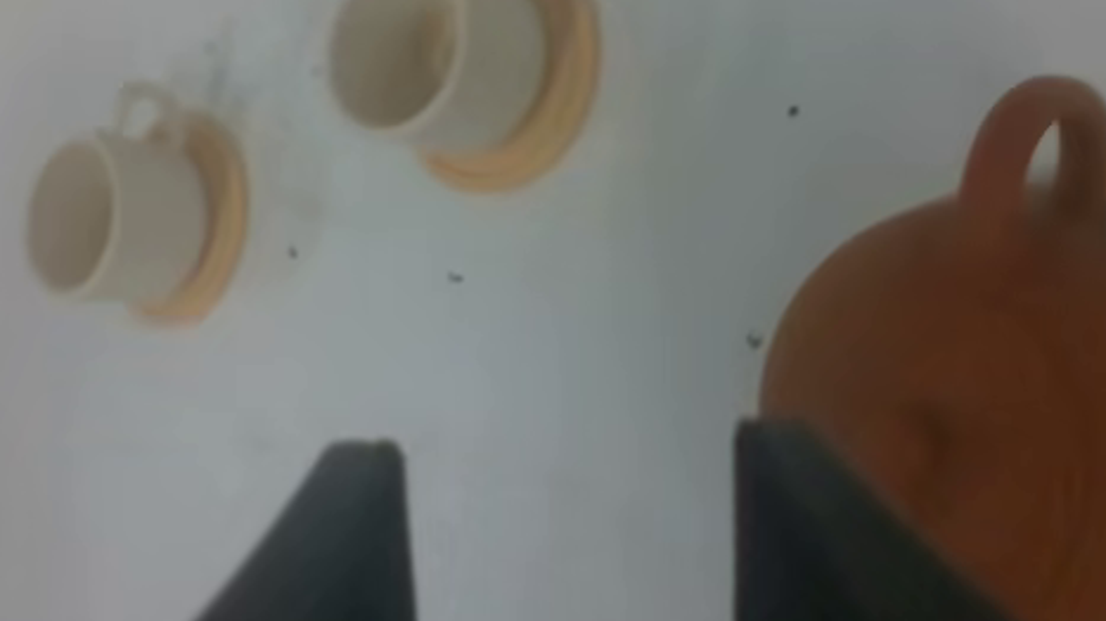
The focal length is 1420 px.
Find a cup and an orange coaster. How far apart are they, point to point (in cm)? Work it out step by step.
Cup: pixel (119, 202), depth ≈ 44.6 cm
Orange coaster: pixel (567, 8), depth ≈ 39.7 cm
Offset across the image ≈ 14.8 cm
Depth offset = 44.6 - 39.7 = 4.9 cm
Straight-line distance = √(offset across the image² + depth offset²) = √(14.8² + 4.9²) = 15.6 cm
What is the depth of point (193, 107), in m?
0.502
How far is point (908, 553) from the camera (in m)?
0.092
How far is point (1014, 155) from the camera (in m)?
0.305
